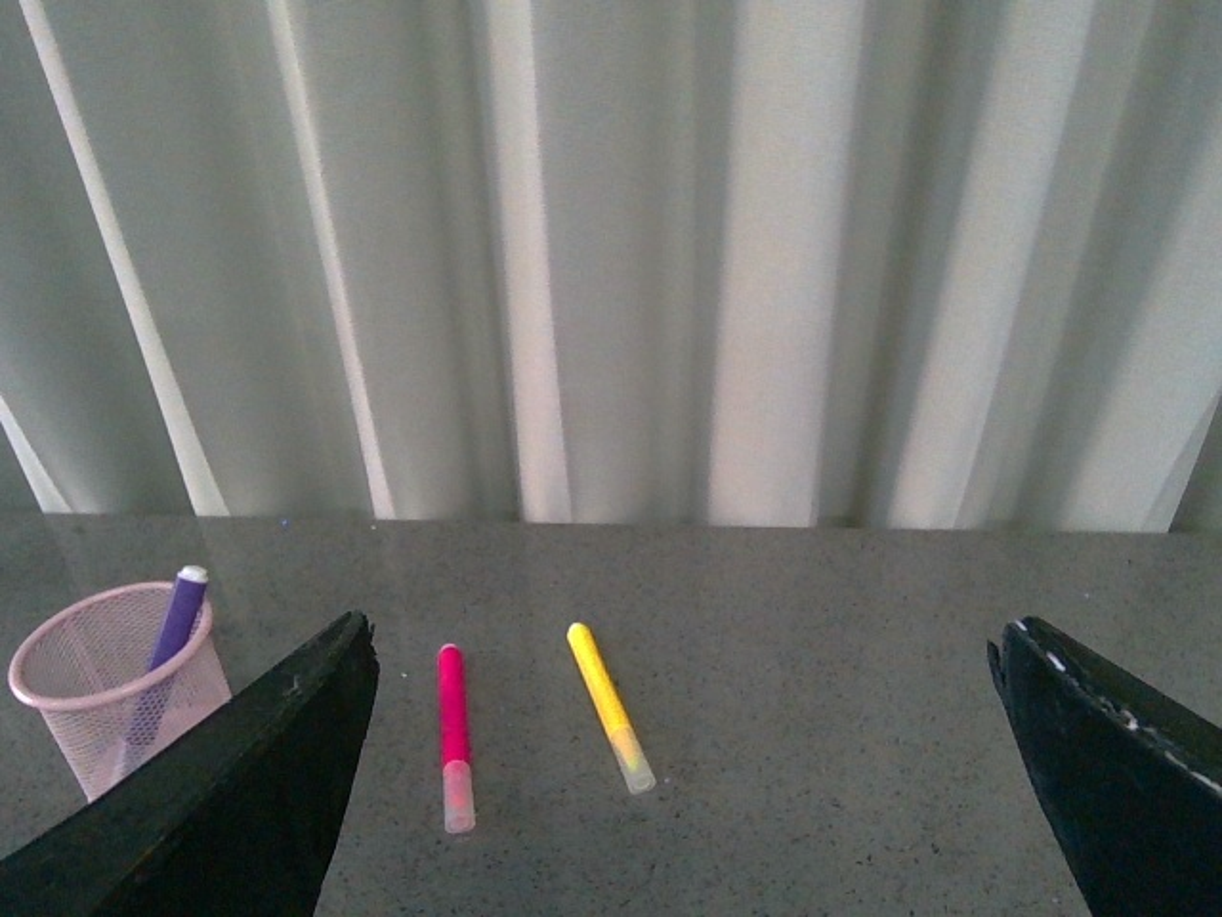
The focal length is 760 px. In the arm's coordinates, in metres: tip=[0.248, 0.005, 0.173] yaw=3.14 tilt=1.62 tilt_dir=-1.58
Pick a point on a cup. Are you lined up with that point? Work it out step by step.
Cup: at (104, 707)
Spot straight below the gripper: below the picture
Offset right in the picture ≈ -0.250 m
Offset up in the picture ≈ 0.183 m
Picture right, in the arm's axes = (cos(yaw), sin(yaw)) = (cos(3.14), sin(3.14)) = (-1.000, 0.002)
Picture up, in the arm's axes = (-sin(yaw), cos(yaw)) = (-0.002, -1.000)
Move = offset right × picture right + offset up × picture up = -0.250 × (-1.000, 0.002) + 0.183 × (-0.002, -1.000) = (0.250, -0.183) m
Target = tip + move = (0.248, 0.005) + (0.250, -0.183) = (0.498, -0.178) m
Length of the move = √(0.250² + (-0.183)²) = 0.310 m
Lined up (within 0.02 m)? 0.310 ≥ 0.02, so no
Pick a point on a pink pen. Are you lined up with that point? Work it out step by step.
Pink pen: at (453, 715)
Spot straight below the gripper: below the picture
Offset right in the picture ≈ -0.110 m
Offset up in the picture ≈ 0.258 m
Picture right, in the arm's axes = (cos(yaw), sin(yaw)) = (cos(3.14), sin(3.14)) = (-1.000, 0.002)
Picture up, in the arm's axes = (-sin(yaw), cos(yaw)) = (-0.002, -1.000)
Move = offset right × picture right + offset up × picture up = -0.110 × (-1.000, 0.002) + 0.258 × (-0.002, -1.000) = (0.109, -0.258) m
Target = tip + move = (0.248, 0.005) + (0.109, -0.258) = (0.357, -0.253) m
Length of the move = √(0.109² + (-0.258)²) = 0.280 m
Lined up (within 0.02 m)? 0.280 ≥ 0.02, so no
